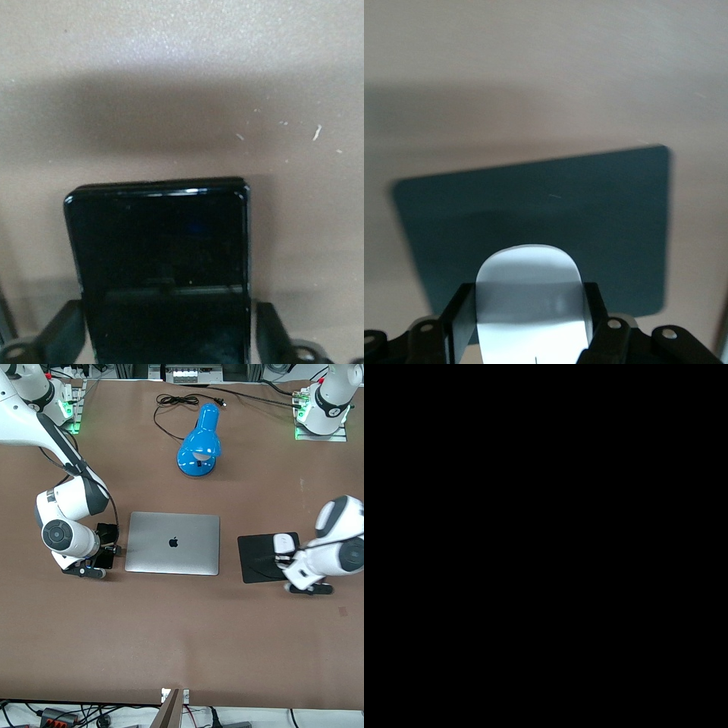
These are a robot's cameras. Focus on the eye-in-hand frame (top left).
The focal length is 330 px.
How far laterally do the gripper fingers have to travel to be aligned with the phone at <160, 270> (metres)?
Roughly 0.003 metres to the left.

